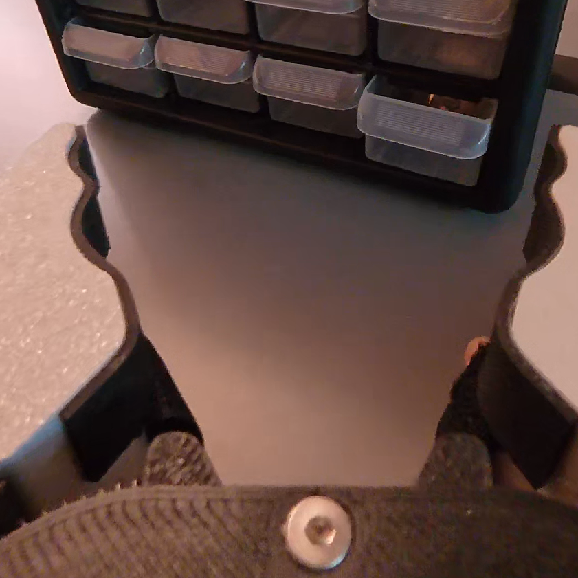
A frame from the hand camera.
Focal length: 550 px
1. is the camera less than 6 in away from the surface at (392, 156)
No
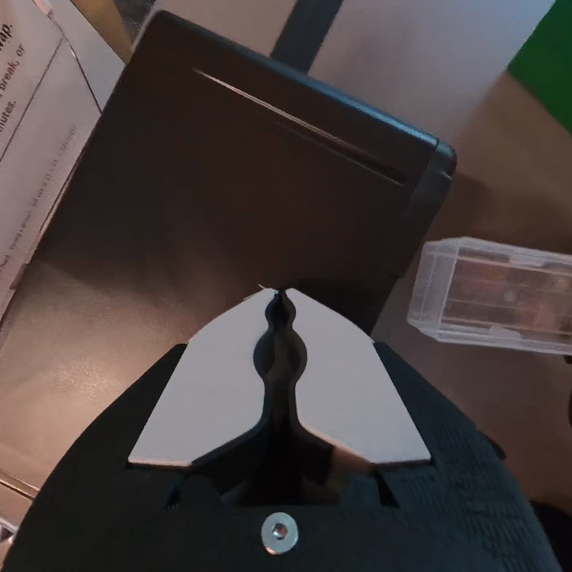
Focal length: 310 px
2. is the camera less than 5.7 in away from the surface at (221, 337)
Yes
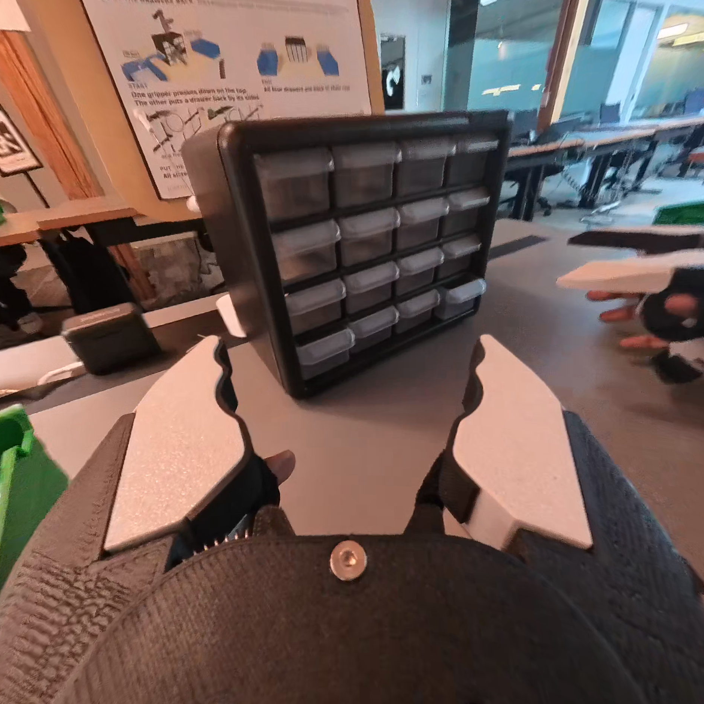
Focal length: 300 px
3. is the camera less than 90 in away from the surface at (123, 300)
Yes
